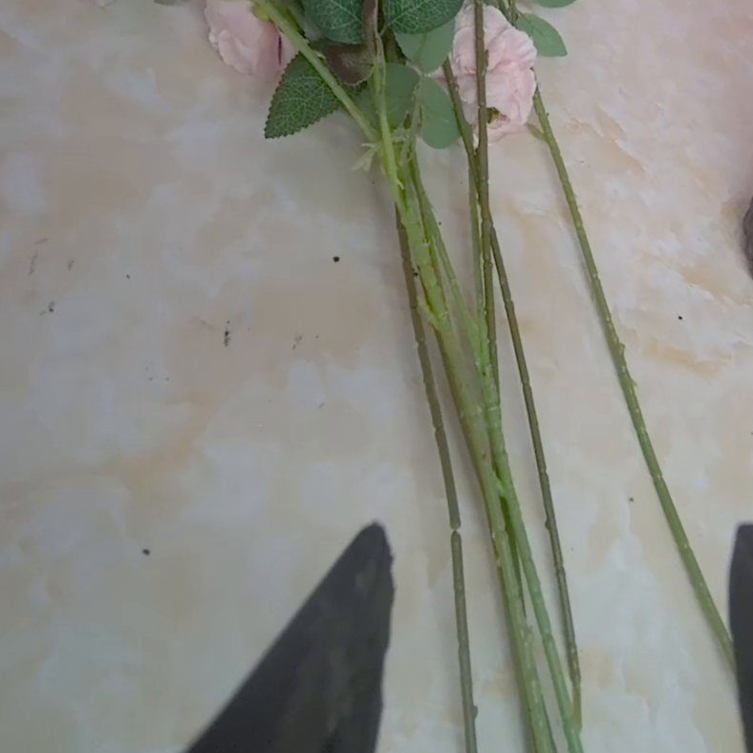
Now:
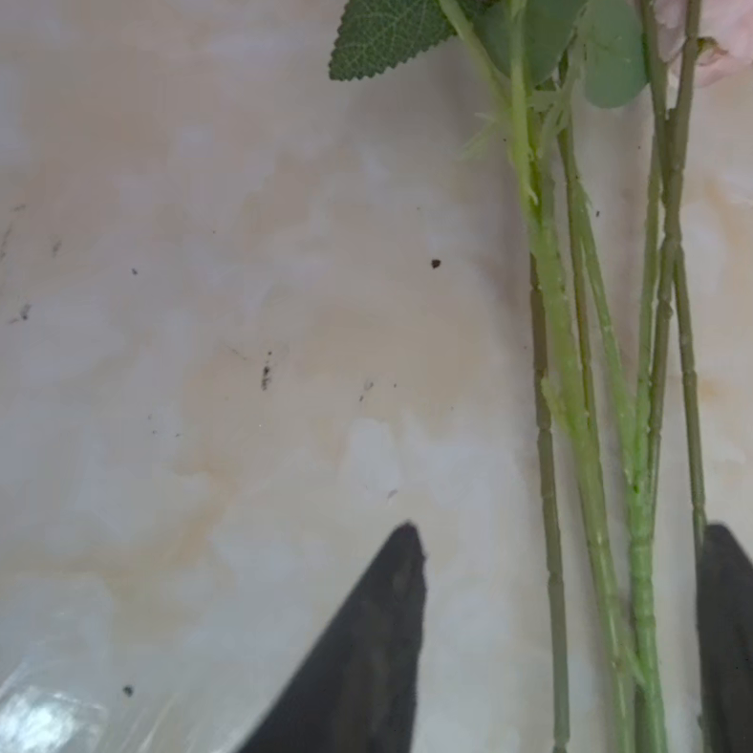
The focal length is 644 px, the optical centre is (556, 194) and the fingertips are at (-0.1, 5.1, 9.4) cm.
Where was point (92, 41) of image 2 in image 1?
[87, 134]
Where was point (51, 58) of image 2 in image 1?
[58, 146]
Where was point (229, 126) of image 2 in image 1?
[187, 182]
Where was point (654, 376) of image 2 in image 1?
[487, 307]
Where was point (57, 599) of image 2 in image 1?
[88, 495]
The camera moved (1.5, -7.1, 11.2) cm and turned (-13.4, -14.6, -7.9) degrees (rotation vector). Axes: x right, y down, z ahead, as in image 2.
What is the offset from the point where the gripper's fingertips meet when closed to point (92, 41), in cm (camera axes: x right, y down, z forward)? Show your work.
In image 1: (87, 134)
Lens distortion: small
Without the rotation = (87, 134) rotated by (13.4, 14.6, 7.9) degrees = (305, -55)
Disparity in x = 305 - 92 = 213 px
Pixels from centre = 305 - 556 = -251 px
Depth = (focal length × move right - pixels from centre × move ahead) / disparity = (644 × 1.5 - (-251) × 11.2) / 213 = (966 - (-2811.2)) / 213 = 3777.2 / 213 = 17.7 cm
Right of the camera ≈ -12.8 cm
Down from the camera ≈ -4.0 cm
Offset = (right, down, depth) - fingertips = (-12.8, -4.0, 17.7) - (-0.1, 5.1, 9.4) = (-12.7, -9.1, 8.3) cm
Would the fingertips close on that exact spot? no
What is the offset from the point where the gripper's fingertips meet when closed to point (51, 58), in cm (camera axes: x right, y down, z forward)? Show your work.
In image 1: (58, 146)
Lens distortion: small
Without the rotation = (58, 146) rotated by (13.4, 14.6, 7.9) degrees = (282, -45)
Disparity in x = 282 - 51 = 231 px
Pixels from centre = 282 - 556 = -274 px
Depth = (focal length × move right - pixels from centre × move ahead) / disparity = (644 × 1.5 - (-274) × 11.2) / 231 = (966 - (-3068.8)) / 231 = 4034.8 / 231 = 17.5 cm
Right of the camera ≈ -13.7 cm
Down from the camera ≈ -3.5 cm
Offset = (right, down, depth) - fingertips = (-13.7, -3.5, 17.5) - (-0.1, 5.1, 9.4) = (-13.6, -8.6, 8.1) cm
Would the fingertips close on that exact spot? no
